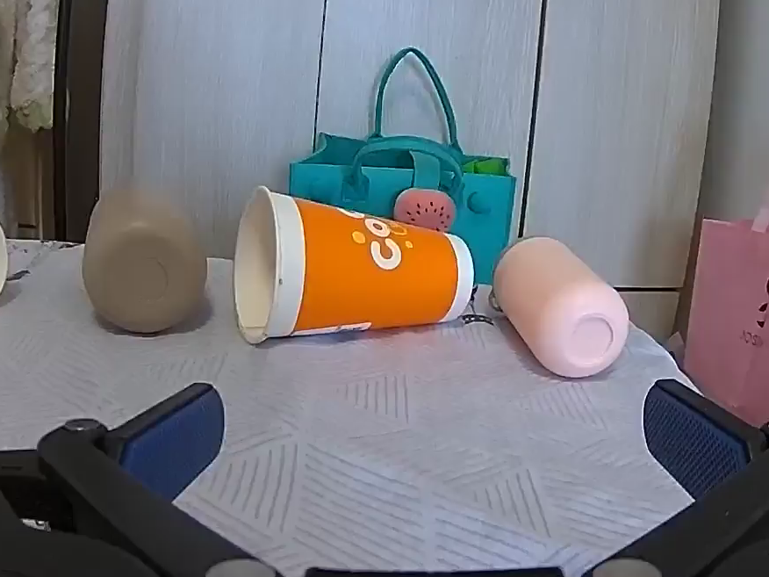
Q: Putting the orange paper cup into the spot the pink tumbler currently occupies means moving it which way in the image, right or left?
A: Right.
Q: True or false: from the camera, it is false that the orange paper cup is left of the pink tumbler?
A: False.
